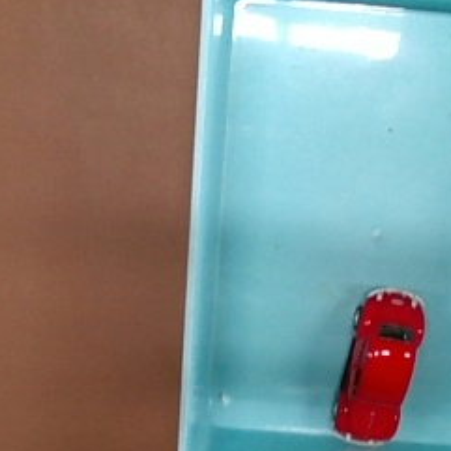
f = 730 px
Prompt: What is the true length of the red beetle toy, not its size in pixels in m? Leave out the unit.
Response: 0.105

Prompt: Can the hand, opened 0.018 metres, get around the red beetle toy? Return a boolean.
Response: False

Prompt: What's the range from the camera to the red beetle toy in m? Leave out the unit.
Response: 0.481

